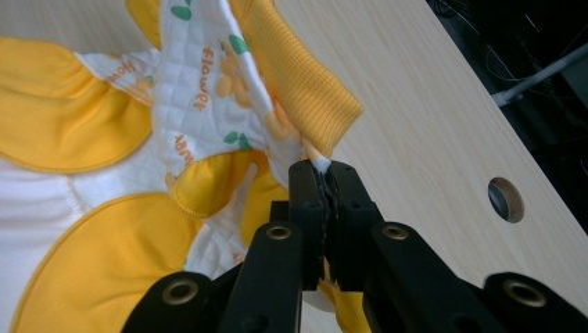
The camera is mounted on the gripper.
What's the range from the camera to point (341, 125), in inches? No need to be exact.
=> Approx. 4 in.
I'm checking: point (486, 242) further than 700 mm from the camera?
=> Nope.
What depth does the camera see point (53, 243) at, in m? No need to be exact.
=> Approx. 0.17 m.
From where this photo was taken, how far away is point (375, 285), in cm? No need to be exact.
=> Approx. 7 cm.
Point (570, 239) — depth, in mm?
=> Approx. 329 mm.
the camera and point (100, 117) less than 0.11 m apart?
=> Nope.
